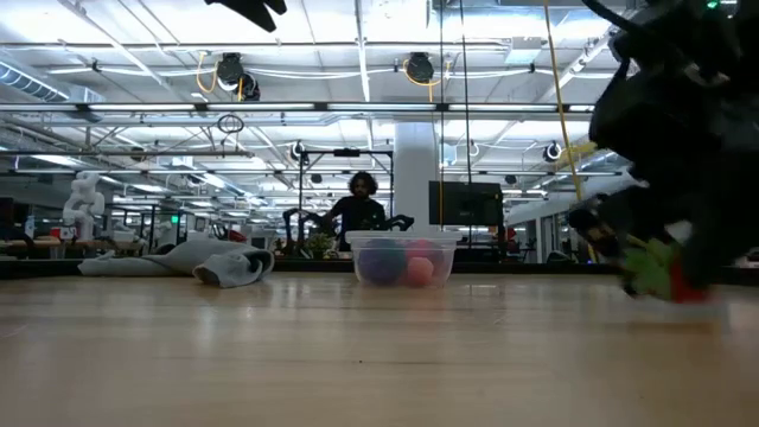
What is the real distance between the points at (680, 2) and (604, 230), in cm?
16.7
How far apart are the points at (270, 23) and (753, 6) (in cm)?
48.1
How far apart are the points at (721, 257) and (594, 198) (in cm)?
10.4
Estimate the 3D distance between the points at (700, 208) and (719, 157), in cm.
3.0
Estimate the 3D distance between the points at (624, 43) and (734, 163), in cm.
13.3
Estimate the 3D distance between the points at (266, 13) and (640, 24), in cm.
39.6
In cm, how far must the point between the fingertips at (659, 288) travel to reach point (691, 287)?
1.7
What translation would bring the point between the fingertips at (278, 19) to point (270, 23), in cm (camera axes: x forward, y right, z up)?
2.0, -1.4, 0.6
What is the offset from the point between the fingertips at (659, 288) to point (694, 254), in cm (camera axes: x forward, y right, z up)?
-1.3, 0.9, 2.1
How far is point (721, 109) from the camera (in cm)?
25.7
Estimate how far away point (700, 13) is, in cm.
26.0
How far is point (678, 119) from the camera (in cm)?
24.1
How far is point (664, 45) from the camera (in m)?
0.273
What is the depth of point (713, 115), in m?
0.249
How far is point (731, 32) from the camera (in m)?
0.266
